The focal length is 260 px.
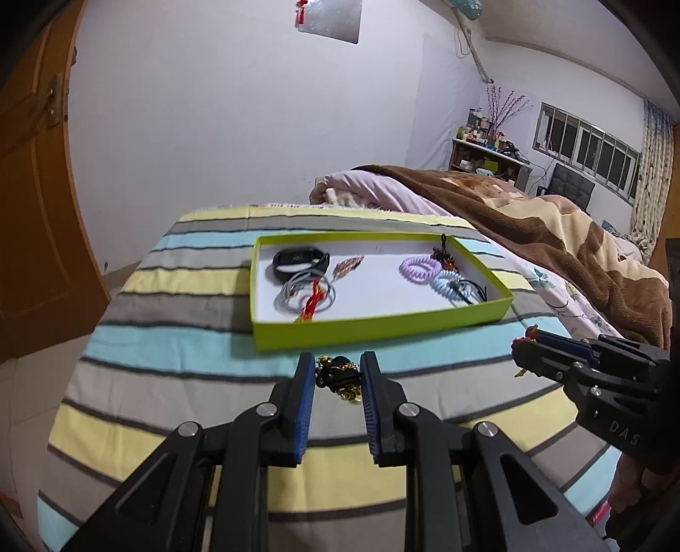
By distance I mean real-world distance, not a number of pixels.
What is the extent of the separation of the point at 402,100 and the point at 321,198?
4.303 ft

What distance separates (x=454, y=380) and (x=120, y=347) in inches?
12.06

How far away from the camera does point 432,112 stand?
1634 mm

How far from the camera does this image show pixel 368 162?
5.186 feet

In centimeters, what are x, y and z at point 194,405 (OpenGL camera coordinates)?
(-10.4, -8.4, -15.9)

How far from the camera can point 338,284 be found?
0.946 feet

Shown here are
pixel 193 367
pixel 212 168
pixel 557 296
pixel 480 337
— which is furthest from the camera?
pixel 212 168

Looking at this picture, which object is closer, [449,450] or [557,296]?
[449,450]

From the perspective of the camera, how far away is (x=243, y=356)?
20.2 centimetres

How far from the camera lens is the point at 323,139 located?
1288 mm

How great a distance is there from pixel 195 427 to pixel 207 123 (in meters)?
1.259

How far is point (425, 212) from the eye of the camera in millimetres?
601

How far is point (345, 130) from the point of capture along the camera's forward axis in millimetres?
1331

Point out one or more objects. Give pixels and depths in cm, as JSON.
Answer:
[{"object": "brown blanket", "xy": [531, 221], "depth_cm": 61.6}, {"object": "cluttered shelf", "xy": [489, 145], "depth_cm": 191.5}, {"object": "green tray", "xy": [383, 325], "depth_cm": 21.5}, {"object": "hair clip", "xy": [349, 268], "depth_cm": 31.1}, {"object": "striped bedspread", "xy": [170, 348], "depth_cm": 19.3}, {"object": "black wristband", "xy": [300, 261], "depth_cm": 31.0}]

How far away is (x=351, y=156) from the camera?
1469mm

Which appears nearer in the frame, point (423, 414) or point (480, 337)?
point (423, 414)

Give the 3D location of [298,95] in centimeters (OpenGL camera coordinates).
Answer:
(-19.0, 99.9, -104.4)

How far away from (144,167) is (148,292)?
100.8 cm
